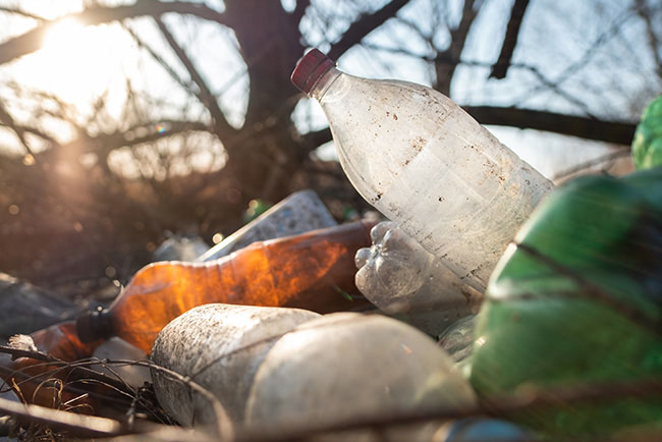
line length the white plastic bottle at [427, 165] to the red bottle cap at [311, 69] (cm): 11.7
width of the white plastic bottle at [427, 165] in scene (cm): 10.3
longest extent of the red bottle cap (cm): 3.2
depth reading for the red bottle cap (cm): 45.5
